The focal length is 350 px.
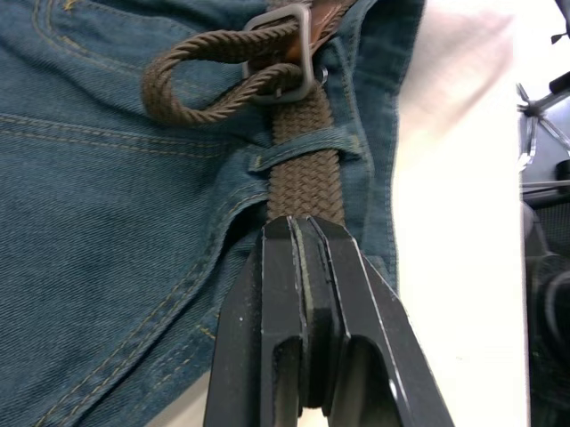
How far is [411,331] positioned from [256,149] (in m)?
0.113

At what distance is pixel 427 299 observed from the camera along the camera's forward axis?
0.192 m

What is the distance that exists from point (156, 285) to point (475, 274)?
0.177 m

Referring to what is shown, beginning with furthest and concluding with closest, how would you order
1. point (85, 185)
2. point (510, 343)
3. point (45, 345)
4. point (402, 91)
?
1. point (402, 91)
2. point (510, 343)
3. point (85, 185)
4. point (45, 345)

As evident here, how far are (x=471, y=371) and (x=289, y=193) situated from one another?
148 millimetres

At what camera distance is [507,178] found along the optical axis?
0.241 meters

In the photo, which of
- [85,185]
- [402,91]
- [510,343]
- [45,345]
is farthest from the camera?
[402,91]

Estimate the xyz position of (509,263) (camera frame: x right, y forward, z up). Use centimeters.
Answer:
(14.2, 21.5, -3.2)

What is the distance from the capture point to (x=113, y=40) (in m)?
0.187

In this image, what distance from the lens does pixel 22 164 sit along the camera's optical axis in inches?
6.15

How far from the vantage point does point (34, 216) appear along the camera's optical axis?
0.149 m

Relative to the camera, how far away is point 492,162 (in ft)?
0.797

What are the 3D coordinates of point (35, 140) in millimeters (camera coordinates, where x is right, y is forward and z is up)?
(-114, 161, 33)

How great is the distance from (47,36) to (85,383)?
0.553 feet

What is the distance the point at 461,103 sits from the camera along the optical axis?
10.12 inches

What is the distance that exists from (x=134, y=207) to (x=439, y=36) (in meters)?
0.267

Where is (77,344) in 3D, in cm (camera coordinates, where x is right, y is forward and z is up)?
(-7.8, 13.3, -5.1)

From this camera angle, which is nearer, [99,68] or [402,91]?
[99,68]

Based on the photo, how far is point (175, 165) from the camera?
6.66 inches

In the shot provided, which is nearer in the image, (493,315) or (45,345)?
(45,345)

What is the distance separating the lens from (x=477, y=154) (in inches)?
9.54

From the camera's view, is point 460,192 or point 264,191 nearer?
point 264,191
